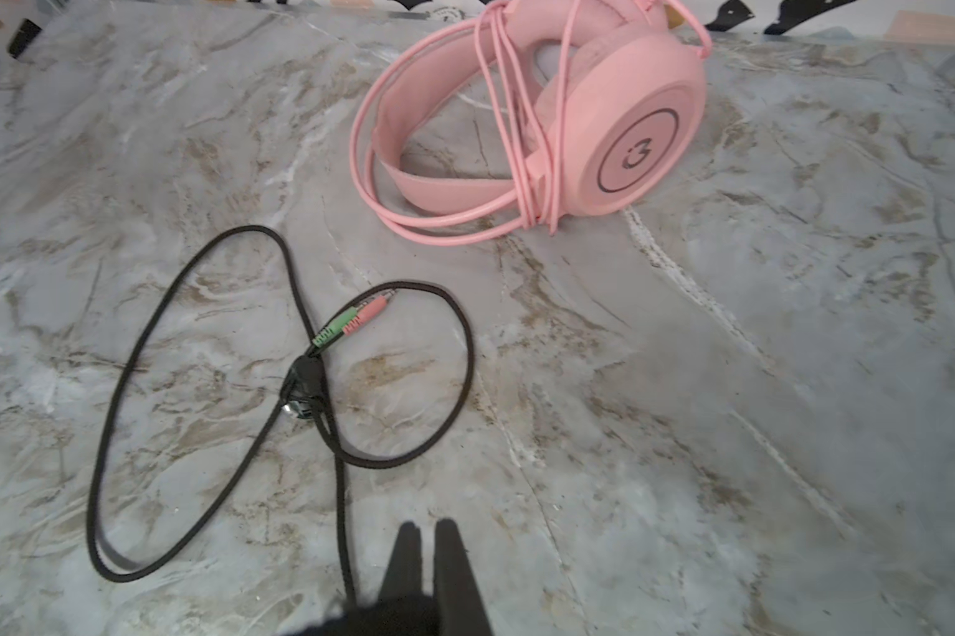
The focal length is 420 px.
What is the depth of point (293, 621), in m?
0.226
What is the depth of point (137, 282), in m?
0.343
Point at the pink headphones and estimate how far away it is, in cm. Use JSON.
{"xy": [597, 134], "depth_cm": 21.6}
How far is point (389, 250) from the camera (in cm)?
31.0
